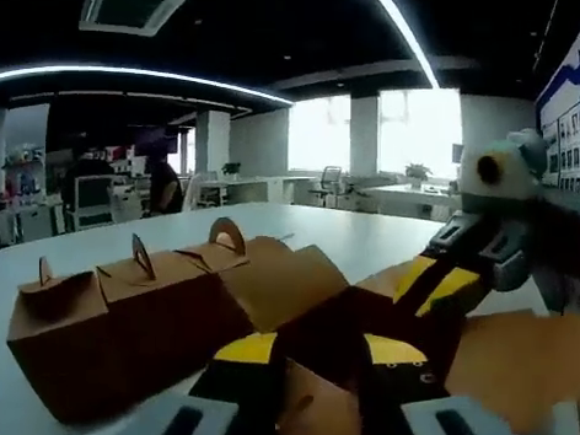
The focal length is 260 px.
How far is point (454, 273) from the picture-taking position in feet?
0.475

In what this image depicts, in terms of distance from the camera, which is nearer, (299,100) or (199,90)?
(199,90)

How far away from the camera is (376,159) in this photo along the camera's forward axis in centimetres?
433.4

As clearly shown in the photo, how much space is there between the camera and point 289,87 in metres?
4.331

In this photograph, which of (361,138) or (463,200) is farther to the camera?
(361,138)

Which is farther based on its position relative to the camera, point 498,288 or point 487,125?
point 487,125

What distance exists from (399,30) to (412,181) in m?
1.859

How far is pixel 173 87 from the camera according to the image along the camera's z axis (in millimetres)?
3978

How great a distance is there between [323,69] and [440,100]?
6.688ft

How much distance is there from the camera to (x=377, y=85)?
4.055 metres

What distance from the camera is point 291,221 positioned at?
2.788 feet

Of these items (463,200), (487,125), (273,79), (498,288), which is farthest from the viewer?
(273,79)

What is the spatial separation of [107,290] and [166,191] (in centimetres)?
211.1

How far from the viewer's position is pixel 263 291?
15.7cm

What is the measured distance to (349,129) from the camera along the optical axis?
454.1 cm

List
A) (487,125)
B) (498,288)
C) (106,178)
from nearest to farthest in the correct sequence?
(498,288) → (106,178) → (487,125)

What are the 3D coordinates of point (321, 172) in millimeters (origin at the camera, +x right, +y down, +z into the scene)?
(607, -876, 4995)

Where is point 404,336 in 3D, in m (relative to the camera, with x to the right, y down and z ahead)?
(0.078, 0.083, 0.154)

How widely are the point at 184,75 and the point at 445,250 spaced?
417.1 cm

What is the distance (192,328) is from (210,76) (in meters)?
4.334

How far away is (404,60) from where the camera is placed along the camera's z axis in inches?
117.02

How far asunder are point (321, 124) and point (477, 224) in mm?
5059

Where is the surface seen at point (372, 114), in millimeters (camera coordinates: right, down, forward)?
(1465, -1860, 4246)
